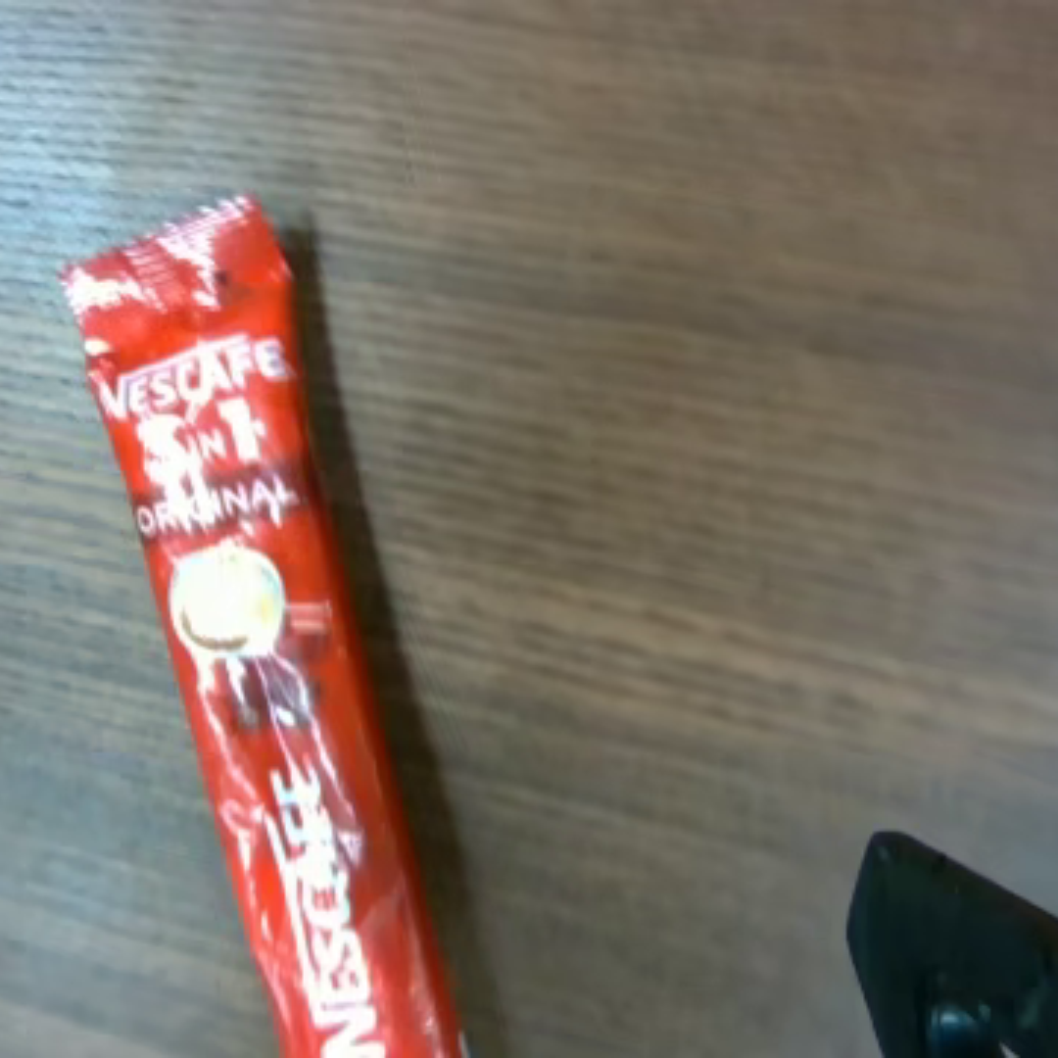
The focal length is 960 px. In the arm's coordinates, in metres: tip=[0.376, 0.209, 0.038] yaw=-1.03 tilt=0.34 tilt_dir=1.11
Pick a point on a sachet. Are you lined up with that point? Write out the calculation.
Sachet: at (263, 677)
Where the gripper would land: (457, 711)
Error right in the picture ≈ -0.026 m
Error up in the picture ≈ 0.007 m
Picture right, in the arm's axes = (cos(yaw), sin(yaw)) = (cos(-1.03), sin(-1.03)) = (0.515, -0.857)
Picture up, in the arm's axes = (-sin(yaw), cos(yaw)) = (0.857, 0.515)
Move = error right · picture right + error up · picture up = -0.026 · (0.515, -0.857) + 0.007 · (0.857, 0.515) = (-0.007, 0.026) m
Goal = tip + move = (0.376, 0.209) + (-0.007, 0.026) = (0.369, 0.235) m
Distance to move = √((-0.007)² + 0.026²) = 0.027 m
Lined up (within 0.02 m)? 0.027 ≥ 0.02, so no
